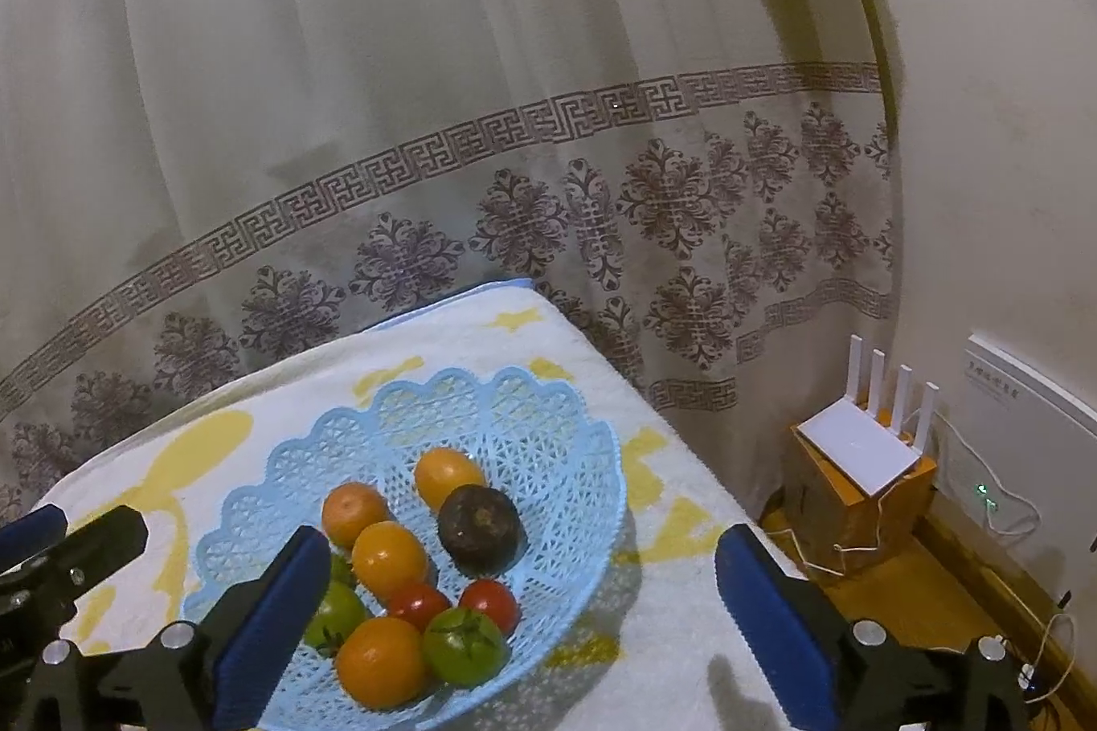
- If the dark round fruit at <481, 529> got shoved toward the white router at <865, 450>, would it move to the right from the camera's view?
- yes
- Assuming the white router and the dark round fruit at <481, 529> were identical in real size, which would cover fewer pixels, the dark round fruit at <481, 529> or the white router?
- the white router
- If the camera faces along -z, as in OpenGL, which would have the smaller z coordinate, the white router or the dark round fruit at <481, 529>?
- the white router
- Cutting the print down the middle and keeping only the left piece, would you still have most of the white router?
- no
